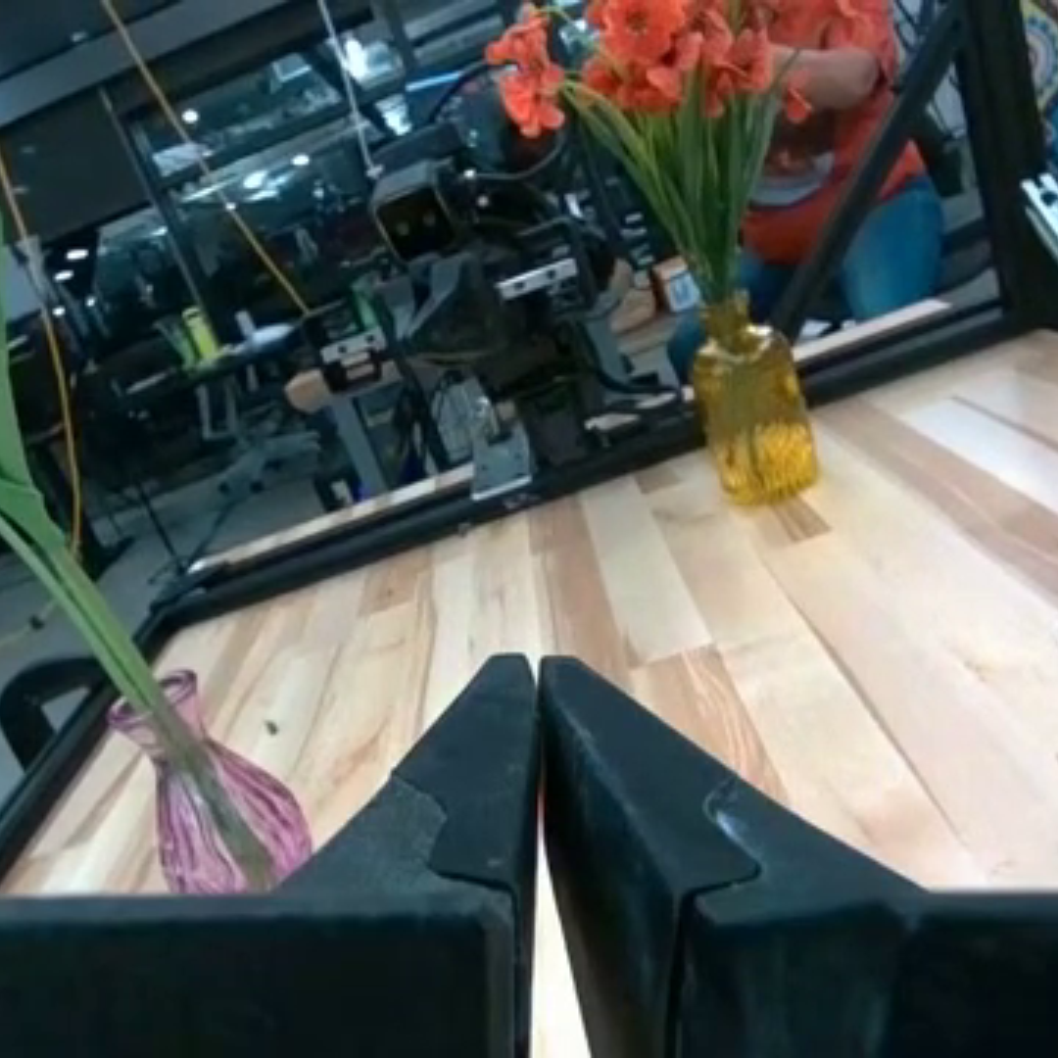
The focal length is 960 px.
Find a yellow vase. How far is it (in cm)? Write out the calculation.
Location: (750, 409)
Endpoints: (725, 304), (774, 501)
Size in the image = sqrt((774 - 725)**2 + (501 - 304)**2) = 203 px
True size ~ 12.6 cm
Depth = focal length * true size / size in the image = 960 * 12.6 / 203 = 59.6 cm
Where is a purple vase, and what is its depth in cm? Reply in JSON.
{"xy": [195, 862], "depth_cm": 37.7}
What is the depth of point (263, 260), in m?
4.610
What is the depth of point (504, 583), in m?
0.636
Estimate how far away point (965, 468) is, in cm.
54.0
